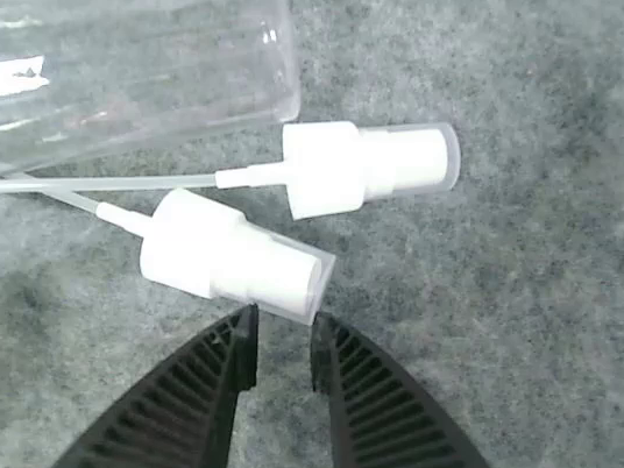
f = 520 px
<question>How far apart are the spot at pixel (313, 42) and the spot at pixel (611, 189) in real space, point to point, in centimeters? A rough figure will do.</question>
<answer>10 cm</answer>
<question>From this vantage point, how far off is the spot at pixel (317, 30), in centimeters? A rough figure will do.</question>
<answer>15 cm</answer>
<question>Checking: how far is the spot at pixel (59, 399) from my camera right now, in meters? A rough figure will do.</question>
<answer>0.13 m</answer>
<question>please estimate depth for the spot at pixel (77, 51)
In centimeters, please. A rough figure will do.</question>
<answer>15 cm</answer>
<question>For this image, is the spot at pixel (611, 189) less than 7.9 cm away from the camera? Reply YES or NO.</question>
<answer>NO</answer>
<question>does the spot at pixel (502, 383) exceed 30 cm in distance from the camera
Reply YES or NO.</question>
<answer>NO</answer>
